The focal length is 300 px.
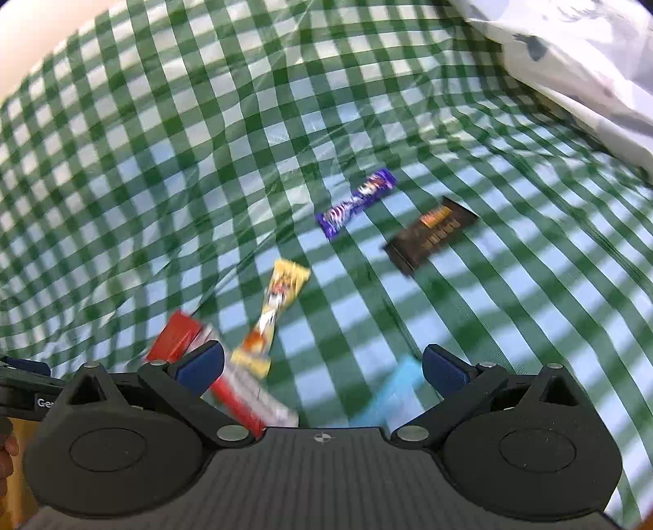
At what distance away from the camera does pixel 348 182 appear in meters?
0.426

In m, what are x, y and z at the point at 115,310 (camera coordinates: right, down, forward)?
(-0.327, 0.059, 0.397)

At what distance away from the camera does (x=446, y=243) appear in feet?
1.055

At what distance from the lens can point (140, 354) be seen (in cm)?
33.3

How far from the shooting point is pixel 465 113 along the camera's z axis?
0.465m

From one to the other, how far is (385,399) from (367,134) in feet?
1.290

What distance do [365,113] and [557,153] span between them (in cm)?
33.8

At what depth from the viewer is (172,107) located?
1.213ft

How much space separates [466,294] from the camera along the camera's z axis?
0.894 ft

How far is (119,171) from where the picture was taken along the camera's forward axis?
1.252 feet

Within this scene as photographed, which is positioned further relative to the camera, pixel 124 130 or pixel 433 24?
pixel 433 24

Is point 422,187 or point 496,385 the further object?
point 422,187

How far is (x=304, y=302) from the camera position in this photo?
328 mm

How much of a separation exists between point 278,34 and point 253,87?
0.336ft

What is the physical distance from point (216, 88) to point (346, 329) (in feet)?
1.268

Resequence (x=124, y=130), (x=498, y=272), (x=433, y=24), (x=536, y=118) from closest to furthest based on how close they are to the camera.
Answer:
(x=498, y=272) → (x=124, y=130) → (x=433, y=24) → (x=536, y=118)

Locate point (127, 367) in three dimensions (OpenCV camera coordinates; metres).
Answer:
(-0.257, 0.124, 0.325)

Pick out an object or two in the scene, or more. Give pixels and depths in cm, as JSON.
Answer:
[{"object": "yellow bar", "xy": [276, 305], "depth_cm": 30.6}, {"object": "light blue stick", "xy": [391, 391], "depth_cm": 24.0}, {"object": "purple bar", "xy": [357, 201], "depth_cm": 38.6}]
